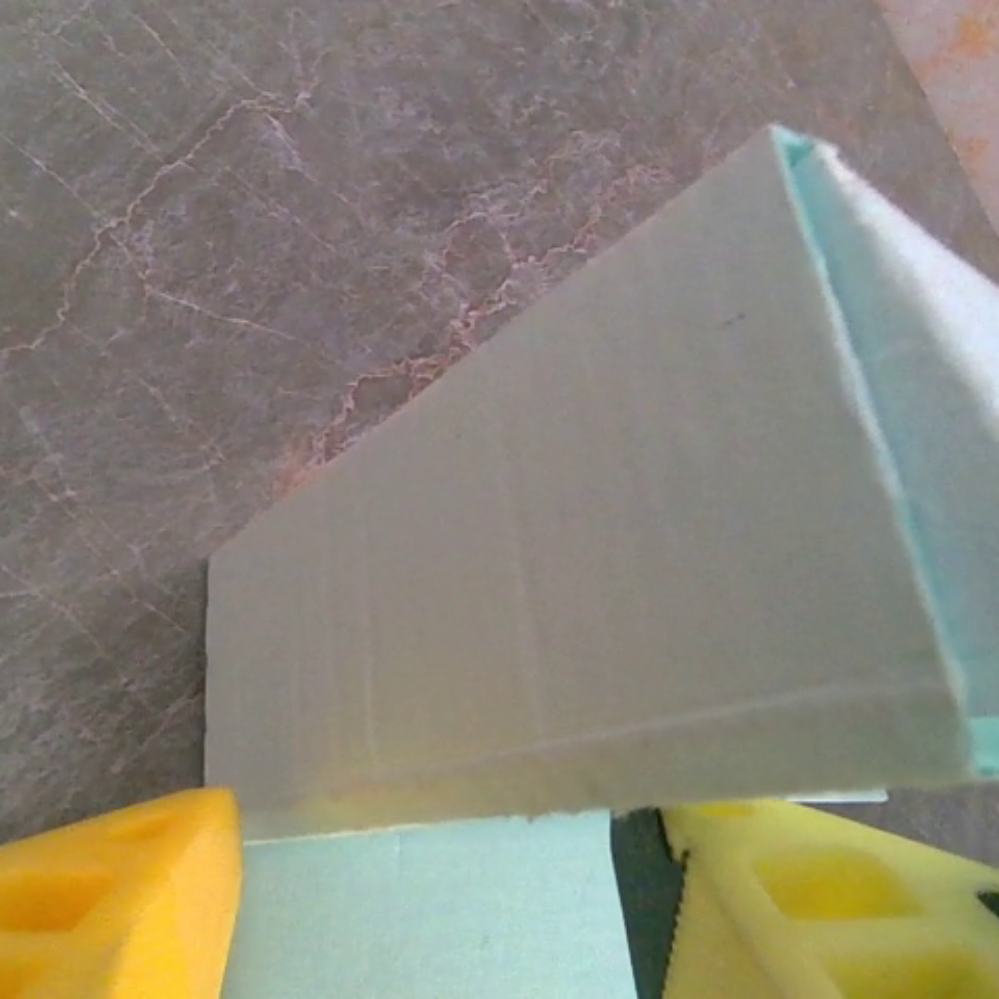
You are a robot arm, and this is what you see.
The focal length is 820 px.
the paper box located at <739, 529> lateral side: Right
